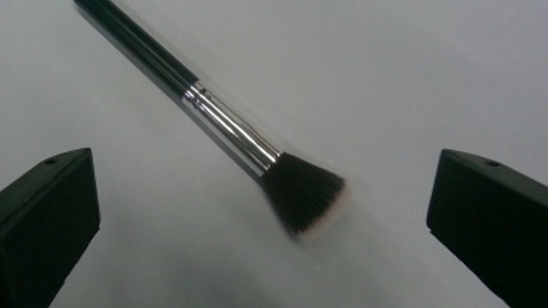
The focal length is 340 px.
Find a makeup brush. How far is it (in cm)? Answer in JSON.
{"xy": [303, 187], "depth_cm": 12.6}
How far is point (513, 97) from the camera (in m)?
0.15
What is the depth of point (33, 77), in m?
0.15
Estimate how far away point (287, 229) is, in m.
0.14
